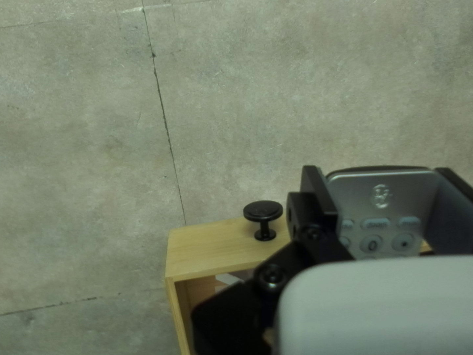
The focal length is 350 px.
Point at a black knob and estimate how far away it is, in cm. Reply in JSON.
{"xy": [263, 219], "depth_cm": 26.0}
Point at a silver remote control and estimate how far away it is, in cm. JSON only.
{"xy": [381, 197], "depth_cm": 15.6}
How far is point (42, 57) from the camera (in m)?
0.32
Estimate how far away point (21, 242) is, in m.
0.39
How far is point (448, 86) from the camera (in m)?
0.38
